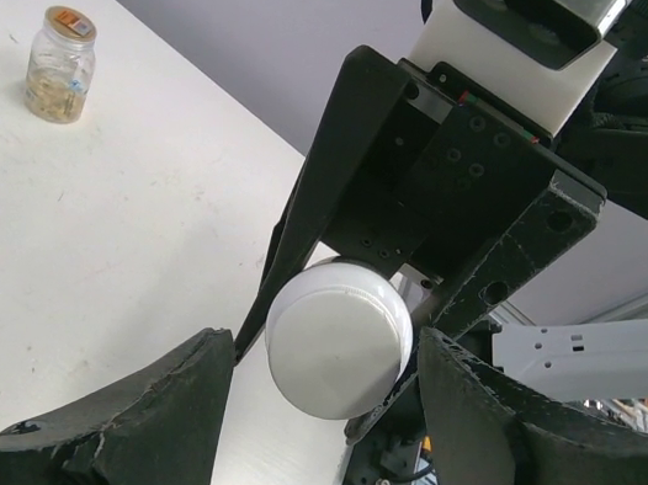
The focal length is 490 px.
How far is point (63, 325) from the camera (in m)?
0.373
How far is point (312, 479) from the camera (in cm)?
42.7
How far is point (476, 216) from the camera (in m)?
0.185
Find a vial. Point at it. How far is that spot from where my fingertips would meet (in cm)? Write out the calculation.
Where the fingertips would meet: pixel (322, 337), depth ≈ 14.9 cm
Vial: pixel (59, 72), depth ≈ 41.9 cm
Forward = object depth - fingertip depth = 41.9 - 14.9 = 27.0 cm
Right of the fingertips ≈ -23.0 cm
Down from the fingertips ≈ -20.0 cm
Total distance = √(forward² + right² + down²) = √(27.0² + (-23.0)² + (-20.0)²) = 40.7 cm
